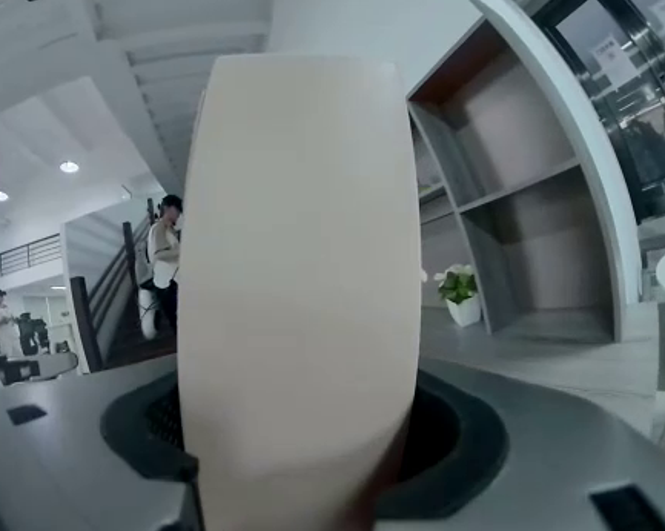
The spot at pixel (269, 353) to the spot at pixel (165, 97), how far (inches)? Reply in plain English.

About 102.8 inches.

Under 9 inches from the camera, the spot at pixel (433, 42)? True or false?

False.

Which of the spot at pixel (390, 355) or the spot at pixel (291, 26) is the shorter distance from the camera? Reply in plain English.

The spot at pixel (390, 355), I think.

